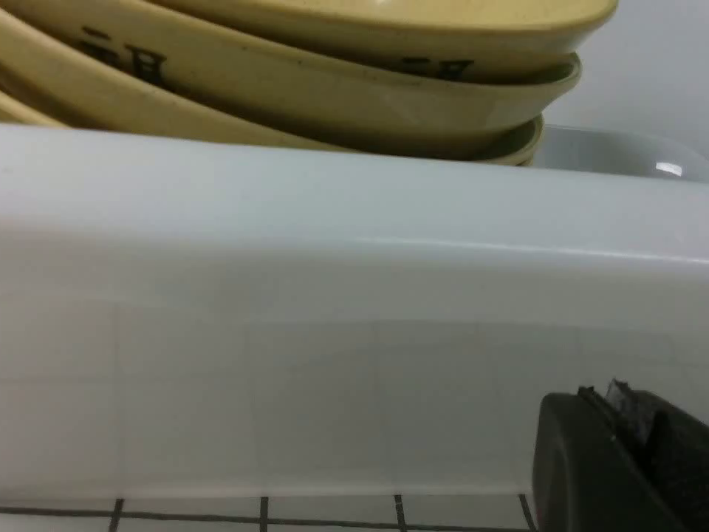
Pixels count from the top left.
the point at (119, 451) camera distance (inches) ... 7.5
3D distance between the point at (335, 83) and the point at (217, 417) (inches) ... 3.6
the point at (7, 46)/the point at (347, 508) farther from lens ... point at (347, 508)
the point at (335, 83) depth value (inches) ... 6.2
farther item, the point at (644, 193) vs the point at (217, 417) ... point at (217, 417)
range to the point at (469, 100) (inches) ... 6.7
